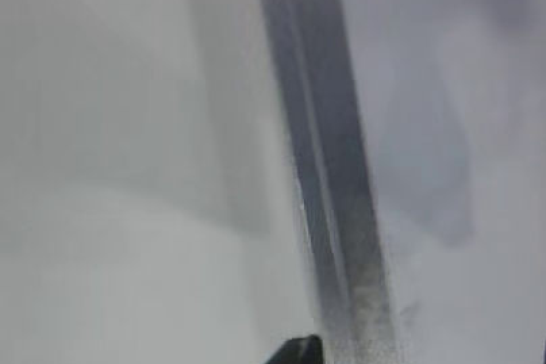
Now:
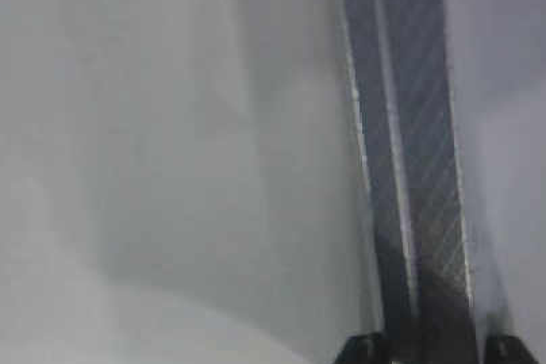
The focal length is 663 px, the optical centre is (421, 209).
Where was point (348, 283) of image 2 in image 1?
[314, 294]
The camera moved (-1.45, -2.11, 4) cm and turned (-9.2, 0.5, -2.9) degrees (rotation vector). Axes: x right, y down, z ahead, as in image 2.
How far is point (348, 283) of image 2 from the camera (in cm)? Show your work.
Match in image 1: (314, 294)
Lens distortion: small
Corrected for the turn = (314, 294) rotated by (9.2, -0.5, 2.9) degrees = (307, 182)
Shift in y = 182 - 283 = -101 px
Pixels from centre = 182 - 209 = -27 px
Depth = (focal length · move down - pixels from centre · move ahead) / shift = (663 · (-2.11) - (-27) · 4) / (-101) = (-1398.93 - (-108)) / (-101) = -1290.93 / (-101) = 12.8 cm
